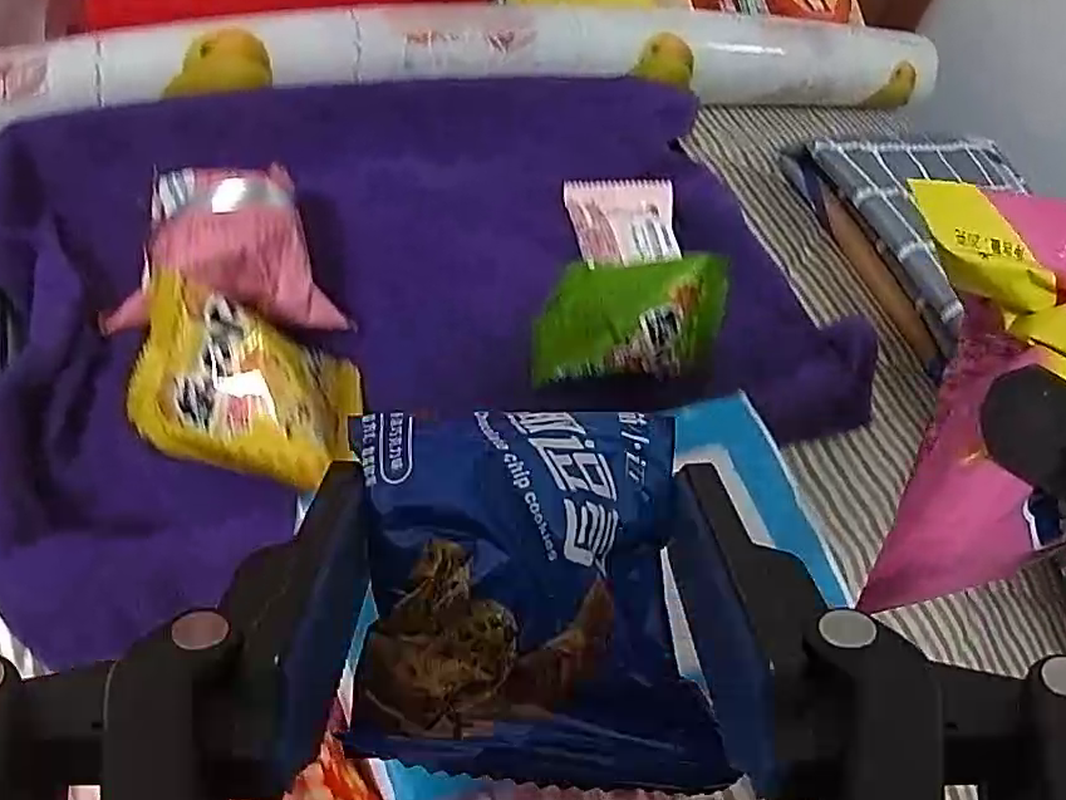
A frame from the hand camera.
If each half of the frame held a separate inventory, which half's inventory, left or right, would contain the yellow snack bag at column 230, row 391?
Options: left | right

left

Would the test x < width / 2 evaluate to true for the yellow snack bag at column 230, row 391?
Options: no | yes

yes

